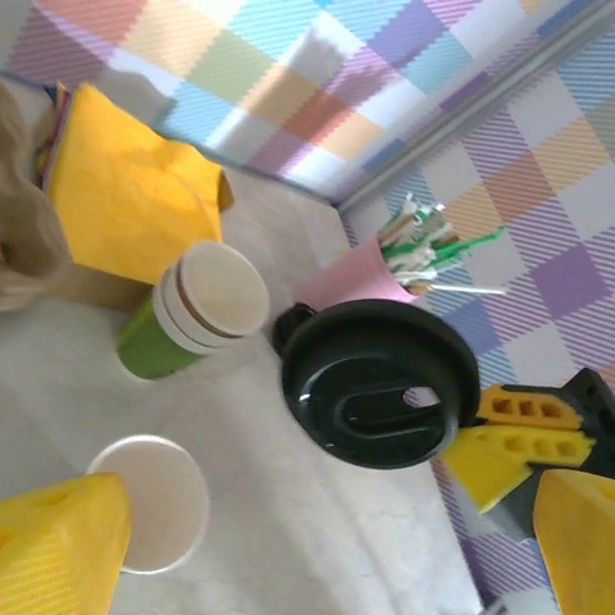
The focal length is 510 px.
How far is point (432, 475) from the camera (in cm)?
78.6
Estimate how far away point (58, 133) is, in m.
0.48
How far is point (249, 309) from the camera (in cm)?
42.7
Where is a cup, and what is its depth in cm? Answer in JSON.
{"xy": [162, 477], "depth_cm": 35.1}
